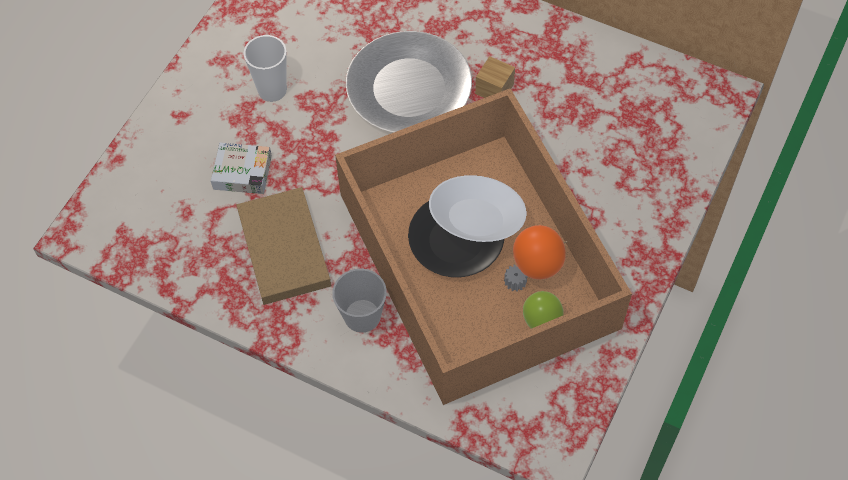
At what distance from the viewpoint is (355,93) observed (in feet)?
7.11

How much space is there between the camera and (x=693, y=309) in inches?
111.85

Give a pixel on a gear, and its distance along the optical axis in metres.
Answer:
[515,278], 1.981 metres

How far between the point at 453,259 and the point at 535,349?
223 mm

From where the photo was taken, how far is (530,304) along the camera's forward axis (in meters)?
1.92

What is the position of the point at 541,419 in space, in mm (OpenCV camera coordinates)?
(173, 264, 1898)

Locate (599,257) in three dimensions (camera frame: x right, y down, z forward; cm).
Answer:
(26.0, 2.6, 190.7)

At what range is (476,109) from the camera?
2031 mm

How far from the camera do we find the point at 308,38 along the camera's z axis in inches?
88.41

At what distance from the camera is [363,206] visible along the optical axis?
1.94 metres

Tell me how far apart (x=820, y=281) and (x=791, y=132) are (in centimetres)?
132.7

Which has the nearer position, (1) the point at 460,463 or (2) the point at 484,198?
(2) the point at 484,198

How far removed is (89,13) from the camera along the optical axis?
3.27 metres

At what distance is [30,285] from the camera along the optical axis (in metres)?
2.89

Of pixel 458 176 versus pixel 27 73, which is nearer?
pixel 458 176

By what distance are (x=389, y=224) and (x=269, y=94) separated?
1.034ft

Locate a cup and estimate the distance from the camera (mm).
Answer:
(267, 66), 2174 mm

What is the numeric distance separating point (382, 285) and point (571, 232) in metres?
0.31

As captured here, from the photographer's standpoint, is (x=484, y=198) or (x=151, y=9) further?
(x=151, y=9)
